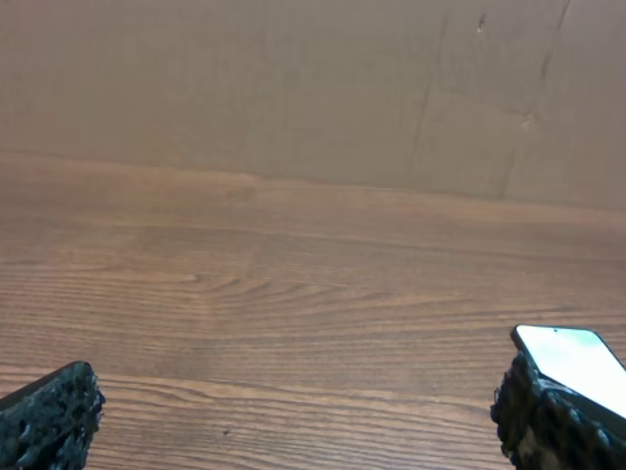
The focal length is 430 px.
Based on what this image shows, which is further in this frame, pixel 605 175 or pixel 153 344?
pixel 605 175

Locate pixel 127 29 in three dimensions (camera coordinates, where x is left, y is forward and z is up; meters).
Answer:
(0.238, 0.535, 0.263)

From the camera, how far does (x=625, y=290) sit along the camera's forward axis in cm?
45.8

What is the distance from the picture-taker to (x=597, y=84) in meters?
0.570

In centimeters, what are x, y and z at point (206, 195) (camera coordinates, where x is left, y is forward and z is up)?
(13.8, 54.9, 5.2)

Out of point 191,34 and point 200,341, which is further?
point 191,34

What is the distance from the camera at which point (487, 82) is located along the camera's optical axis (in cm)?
56.9

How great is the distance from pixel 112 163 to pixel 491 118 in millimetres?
541

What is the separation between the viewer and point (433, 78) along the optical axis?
56.6 cm

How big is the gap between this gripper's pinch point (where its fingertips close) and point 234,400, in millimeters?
214

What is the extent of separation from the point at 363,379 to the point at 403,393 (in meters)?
0.031

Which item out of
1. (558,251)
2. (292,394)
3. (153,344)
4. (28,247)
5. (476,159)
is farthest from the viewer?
(476,159)

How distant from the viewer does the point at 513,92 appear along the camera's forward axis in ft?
1.887

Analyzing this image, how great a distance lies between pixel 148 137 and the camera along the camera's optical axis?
60.2 centimetres

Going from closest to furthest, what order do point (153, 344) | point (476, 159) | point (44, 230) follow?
1. point (153, 344)
2. point (44, 230)
3. point (476, 159)

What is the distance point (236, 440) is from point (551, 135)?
581 mm

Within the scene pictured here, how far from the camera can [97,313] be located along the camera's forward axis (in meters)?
0.344

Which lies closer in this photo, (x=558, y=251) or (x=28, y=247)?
(x=28, y=247)

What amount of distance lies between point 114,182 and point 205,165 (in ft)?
0.422

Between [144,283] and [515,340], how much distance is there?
1.093 ft

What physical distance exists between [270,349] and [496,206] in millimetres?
431

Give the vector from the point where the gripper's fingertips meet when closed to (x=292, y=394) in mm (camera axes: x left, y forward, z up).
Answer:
(12, 201, -78)

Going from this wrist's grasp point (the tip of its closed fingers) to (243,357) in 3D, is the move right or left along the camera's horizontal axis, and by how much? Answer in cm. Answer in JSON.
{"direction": "left", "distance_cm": 5.1}

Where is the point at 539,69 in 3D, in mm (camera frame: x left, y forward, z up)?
(-299, 561, 218)

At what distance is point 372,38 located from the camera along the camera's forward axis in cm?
54.2

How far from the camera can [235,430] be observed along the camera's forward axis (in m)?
0.269

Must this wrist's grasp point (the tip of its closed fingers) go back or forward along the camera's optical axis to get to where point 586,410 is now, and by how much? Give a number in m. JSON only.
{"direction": "back", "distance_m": 0.023}
